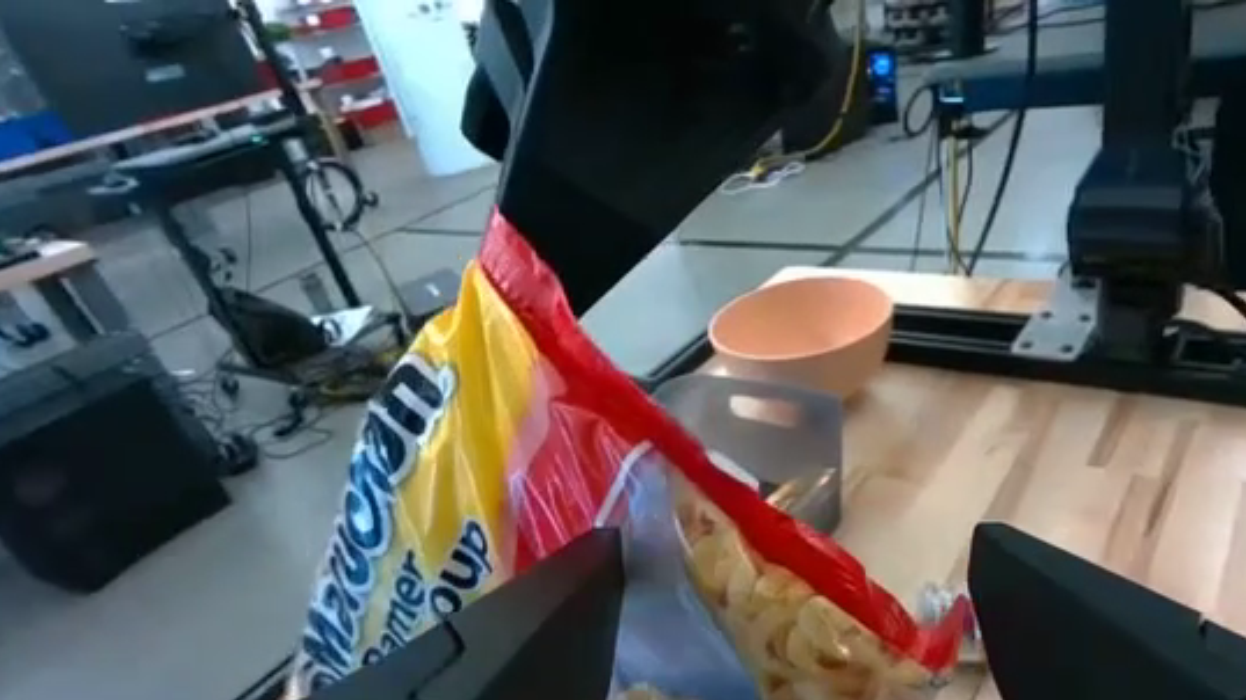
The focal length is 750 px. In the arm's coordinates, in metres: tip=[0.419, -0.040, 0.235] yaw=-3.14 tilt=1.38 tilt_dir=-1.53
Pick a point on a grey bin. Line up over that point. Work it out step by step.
Grey bin: at (771, 425)
Going straight down, the gripper lands: below the image
Offset right in the image ~ -0.018 m
Offset up in the image ~ 0.366 m
Image right, in the arm's axes = (cos(yaw), sin(yaw)) = (cos(-3.14), sin(-3.14)) = (-1.000, -0.002)
Image up, in the arm's axes = (-sin(yaw), cos(yaw)) = (0.002, -1.000)
Move = offset right * image right + offset up * image up = -0.018 * (-1.000, -0.002) + 0.366 * (0.002, -1.000) = (0.019, -0.366) m
Goal = tip + move = (0.419, -0.040) + (0.019, -0.366) = (0.438, -0.406) m
Distance to move = sqrt(0.019**2 + (-0.366)**2) = 0.366 m
Lined up before the move (within 0.02 m)? 0.366 >= 0.02, so no
